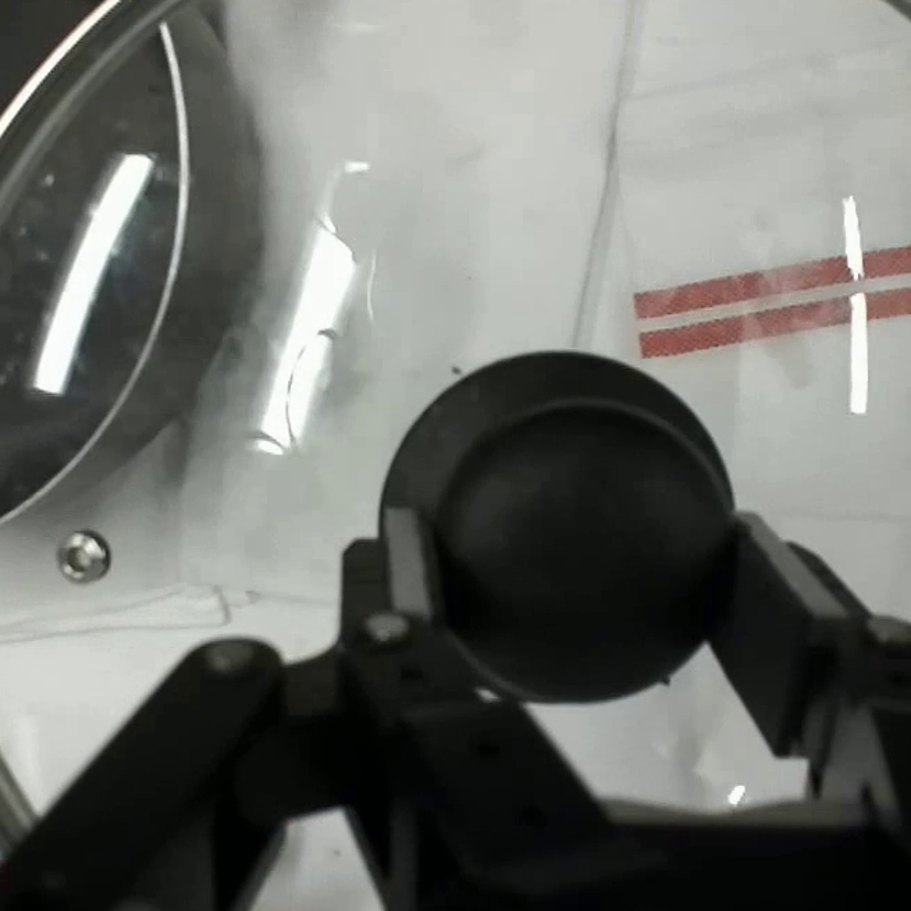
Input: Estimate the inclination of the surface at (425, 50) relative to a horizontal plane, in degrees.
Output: 1
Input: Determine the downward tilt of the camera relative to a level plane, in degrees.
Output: 81
